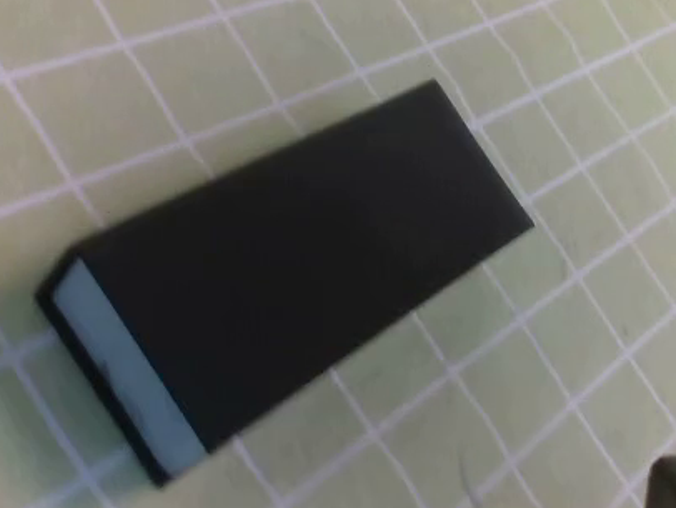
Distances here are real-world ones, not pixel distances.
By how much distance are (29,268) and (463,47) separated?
0.26 metres

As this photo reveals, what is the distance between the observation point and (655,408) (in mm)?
446

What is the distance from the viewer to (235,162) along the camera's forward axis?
14.72 inches

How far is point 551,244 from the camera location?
46.2 cm

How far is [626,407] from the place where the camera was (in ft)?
1.43

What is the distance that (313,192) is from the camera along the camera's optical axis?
348 mm

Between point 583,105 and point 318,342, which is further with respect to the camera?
point 583,105

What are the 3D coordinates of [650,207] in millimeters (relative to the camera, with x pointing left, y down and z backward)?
(-158, -23, -513)

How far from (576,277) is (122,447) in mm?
240

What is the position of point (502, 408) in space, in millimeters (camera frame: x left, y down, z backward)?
(-66, 62, -398)

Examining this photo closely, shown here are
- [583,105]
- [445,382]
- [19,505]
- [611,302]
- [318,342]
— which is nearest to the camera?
[19,505]

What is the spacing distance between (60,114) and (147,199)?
4.0 cm

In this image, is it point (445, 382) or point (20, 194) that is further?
point (445, 382)

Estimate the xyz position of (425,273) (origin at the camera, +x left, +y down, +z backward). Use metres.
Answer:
(-0.031, 0.007, -0.358)

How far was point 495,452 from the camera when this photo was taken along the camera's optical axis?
38.6cm

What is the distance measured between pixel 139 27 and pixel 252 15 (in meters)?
0.05

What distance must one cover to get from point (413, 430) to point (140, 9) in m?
0.19

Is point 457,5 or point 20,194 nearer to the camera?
point 20,194

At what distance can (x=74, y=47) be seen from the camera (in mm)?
359

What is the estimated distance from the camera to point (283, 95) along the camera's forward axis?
0.40 meters

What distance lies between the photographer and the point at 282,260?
327mm

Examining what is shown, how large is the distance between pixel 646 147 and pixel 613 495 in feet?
0.68

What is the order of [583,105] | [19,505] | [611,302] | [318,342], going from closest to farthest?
[19,505]
[318,342]
[611,302]
[583,105]
